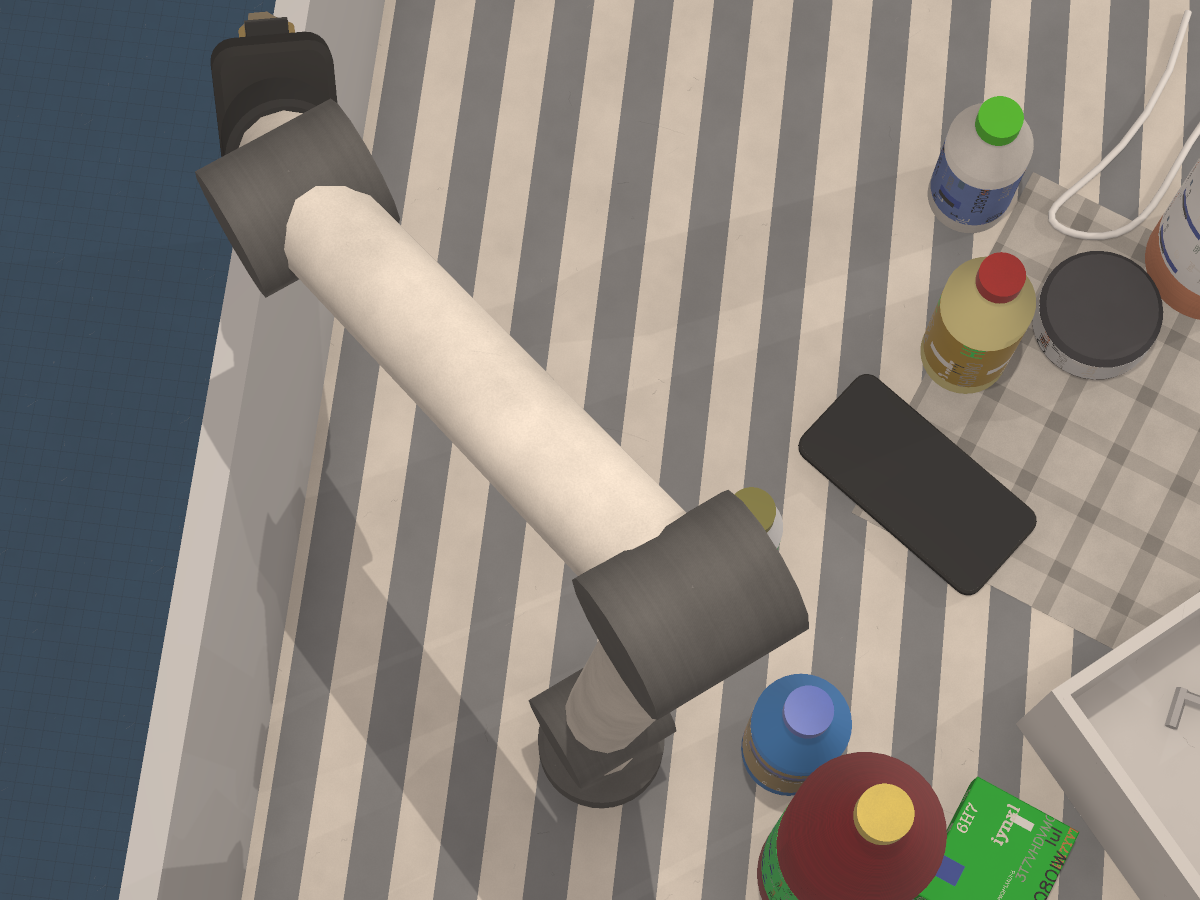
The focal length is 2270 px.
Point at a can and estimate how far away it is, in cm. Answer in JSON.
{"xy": [1097, 315], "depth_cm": 155.0}
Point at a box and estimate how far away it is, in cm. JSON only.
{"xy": [999, 849], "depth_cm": 145.4}
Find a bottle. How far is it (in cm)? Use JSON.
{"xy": [855, 834], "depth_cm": 119.8}
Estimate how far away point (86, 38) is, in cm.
235.9
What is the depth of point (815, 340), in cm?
158.1
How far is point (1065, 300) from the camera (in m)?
1.553
